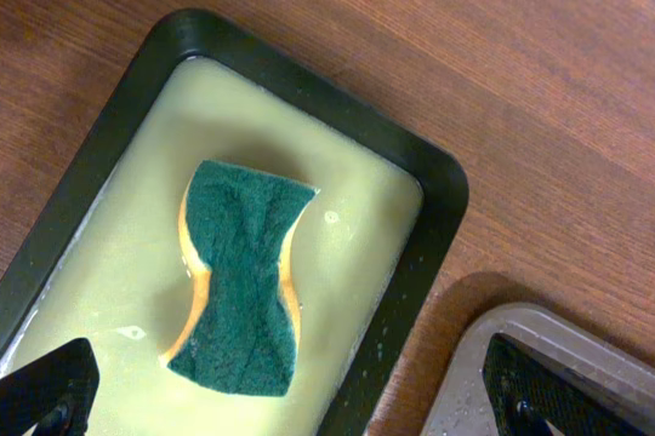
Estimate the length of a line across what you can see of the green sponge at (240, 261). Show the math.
Physical span ≈ 11.4 cm
Opposite edges: (226, 392), (251, 170)
Span in pixels = √((251 − 226)² + (392 − 170)²) = 223 px
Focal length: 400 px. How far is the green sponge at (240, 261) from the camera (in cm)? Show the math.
Distance from the camera = focal length × physical span ÷ span in pixels = 400 × 11.4 ÷ 223 = 20.4 cm
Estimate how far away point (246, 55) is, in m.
0.220
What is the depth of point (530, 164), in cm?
27.7
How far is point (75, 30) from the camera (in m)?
0.226
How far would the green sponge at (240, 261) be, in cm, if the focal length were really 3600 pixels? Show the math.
Distance from the camera = focal length × physical span ÷ span in pixels = 3600 × 11.4 ÷ 223 = 184.0 cm
